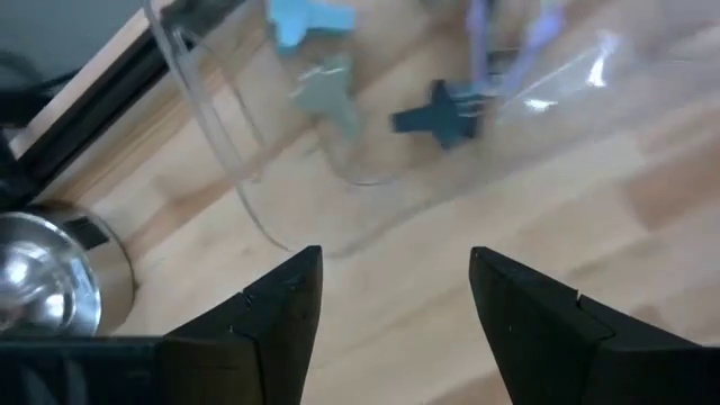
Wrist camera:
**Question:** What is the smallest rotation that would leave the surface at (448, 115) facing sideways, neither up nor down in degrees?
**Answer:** 48°

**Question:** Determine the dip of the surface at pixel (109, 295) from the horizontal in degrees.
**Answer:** 84°

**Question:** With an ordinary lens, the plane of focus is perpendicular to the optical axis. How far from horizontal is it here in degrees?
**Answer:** 16°

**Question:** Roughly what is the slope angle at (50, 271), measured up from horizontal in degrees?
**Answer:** 19°

